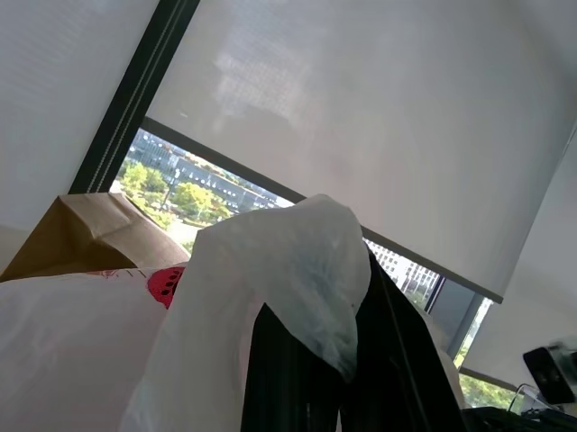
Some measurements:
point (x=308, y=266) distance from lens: 7 cm
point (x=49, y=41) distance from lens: 64 cm
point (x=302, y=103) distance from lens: 93 cm
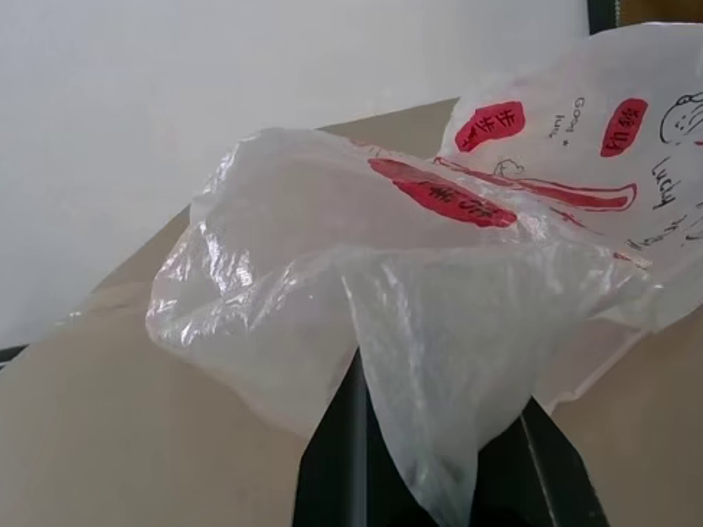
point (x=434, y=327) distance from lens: 6 cm
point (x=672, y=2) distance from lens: 35 cm
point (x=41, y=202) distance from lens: 87 cm
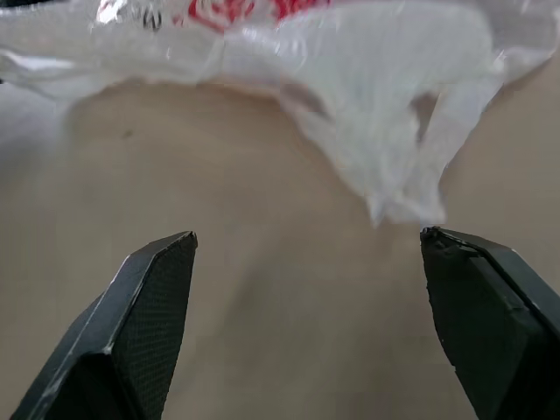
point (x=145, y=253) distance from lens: 8 cm
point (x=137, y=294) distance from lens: 6 cm
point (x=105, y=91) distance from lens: 24 cm
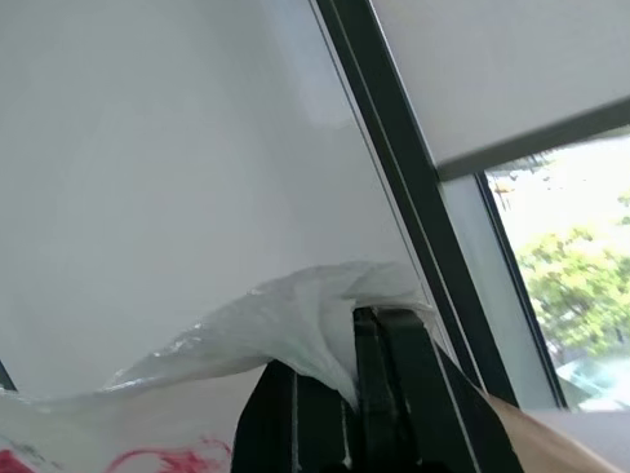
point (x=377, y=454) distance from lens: 6 cm
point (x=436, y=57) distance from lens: 76 cm
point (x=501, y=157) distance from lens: 71 cm
